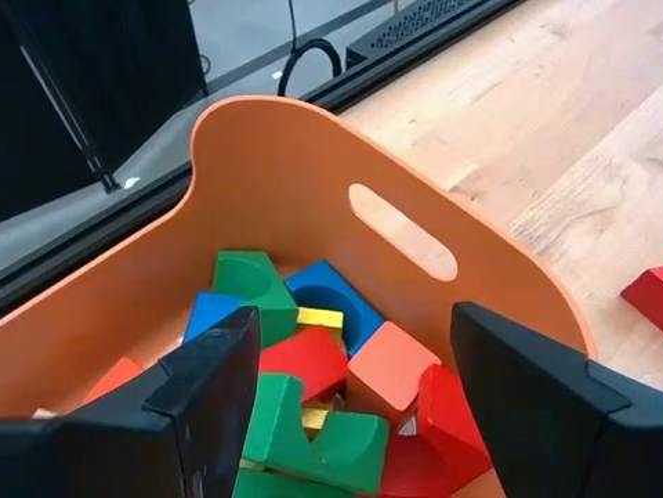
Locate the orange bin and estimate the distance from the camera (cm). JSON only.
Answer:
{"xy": [281, 166], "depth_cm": 21.7}

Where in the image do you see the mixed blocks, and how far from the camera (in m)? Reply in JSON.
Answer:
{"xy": [307, 361], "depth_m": 0.202}

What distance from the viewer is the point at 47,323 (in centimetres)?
19.6

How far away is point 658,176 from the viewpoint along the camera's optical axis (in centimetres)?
34.1

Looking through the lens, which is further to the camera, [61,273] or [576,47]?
[576,47]

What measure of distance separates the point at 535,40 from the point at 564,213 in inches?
8.37

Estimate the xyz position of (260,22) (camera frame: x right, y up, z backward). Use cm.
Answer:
(-32.1, 101.1, -199.1)

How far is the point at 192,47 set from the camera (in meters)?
1.518

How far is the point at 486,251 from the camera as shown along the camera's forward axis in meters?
0.165

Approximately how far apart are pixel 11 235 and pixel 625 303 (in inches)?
60.18

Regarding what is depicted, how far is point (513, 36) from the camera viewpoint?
440 mm

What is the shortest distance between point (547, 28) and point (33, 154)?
4.269 ft

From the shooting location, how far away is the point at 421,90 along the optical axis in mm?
390

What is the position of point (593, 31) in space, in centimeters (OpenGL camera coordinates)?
(25.4, 21.2, -44.7)

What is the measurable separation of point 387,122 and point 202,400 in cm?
32.9

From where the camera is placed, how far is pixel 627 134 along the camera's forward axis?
366mm

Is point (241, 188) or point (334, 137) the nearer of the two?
point (334, 137)

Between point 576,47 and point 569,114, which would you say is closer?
point 569,114

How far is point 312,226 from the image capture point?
0.237 meters
